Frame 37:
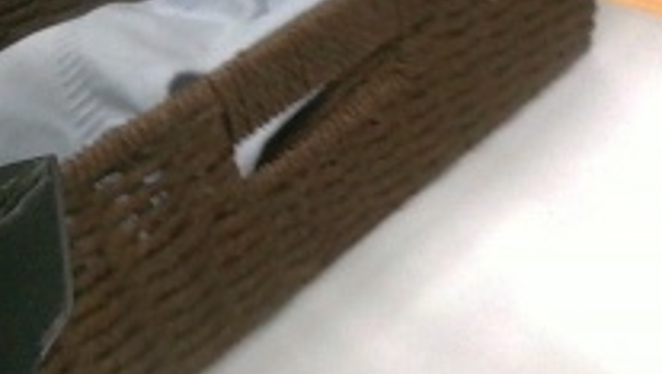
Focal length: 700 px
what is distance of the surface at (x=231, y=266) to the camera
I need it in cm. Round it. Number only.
26
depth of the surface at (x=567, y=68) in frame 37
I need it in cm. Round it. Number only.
37
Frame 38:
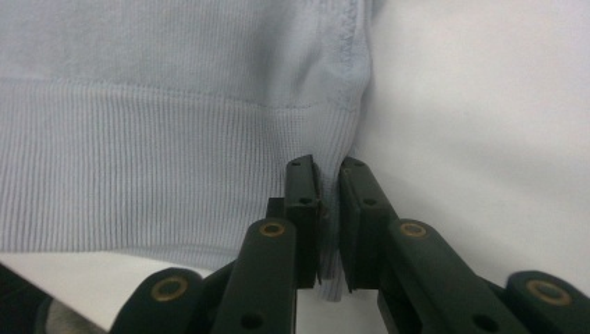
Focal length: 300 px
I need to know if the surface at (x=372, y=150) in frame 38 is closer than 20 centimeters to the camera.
Yes.
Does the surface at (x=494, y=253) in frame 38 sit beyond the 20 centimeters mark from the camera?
No.
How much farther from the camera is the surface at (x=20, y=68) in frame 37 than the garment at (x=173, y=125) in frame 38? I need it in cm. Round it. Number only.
21
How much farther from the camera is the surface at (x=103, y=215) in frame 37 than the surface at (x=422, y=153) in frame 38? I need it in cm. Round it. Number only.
9
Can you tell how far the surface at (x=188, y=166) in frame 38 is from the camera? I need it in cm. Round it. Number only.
12
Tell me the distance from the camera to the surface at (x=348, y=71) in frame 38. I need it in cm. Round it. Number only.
11
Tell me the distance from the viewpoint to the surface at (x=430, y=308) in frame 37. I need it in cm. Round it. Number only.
29
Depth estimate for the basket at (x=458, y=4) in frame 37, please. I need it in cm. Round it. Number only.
28
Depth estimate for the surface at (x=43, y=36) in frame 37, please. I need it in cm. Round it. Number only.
34
